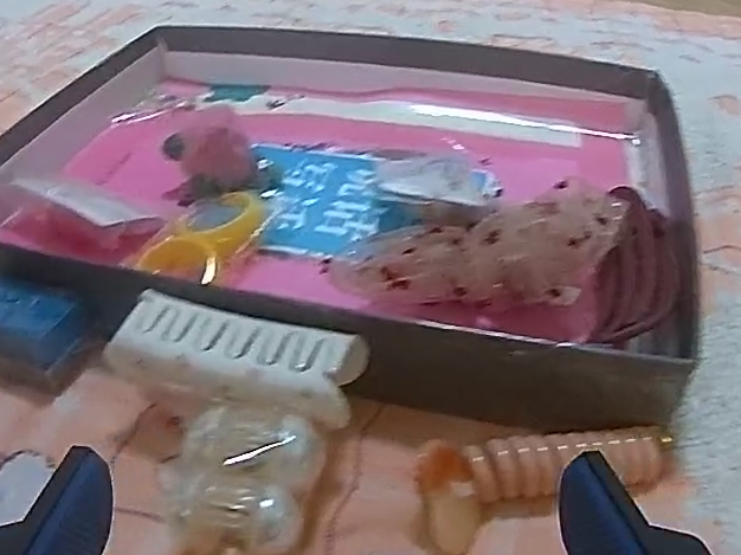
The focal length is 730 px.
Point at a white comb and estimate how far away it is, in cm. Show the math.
Pixel: (187, 349)
Edge pixels: (116, 333), (343, 384)
Span in pixels = √((343 − 116)² + (384 − 333)²) = 233 px
Physical span ≈ 6.9 cm
Depth = focal length × physical span / span in pixels = 730 × 6.9 / 233 = 21.6 cm
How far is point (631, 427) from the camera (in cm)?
20.5
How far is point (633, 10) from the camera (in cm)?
55.9
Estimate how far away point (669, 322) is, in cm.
21.7
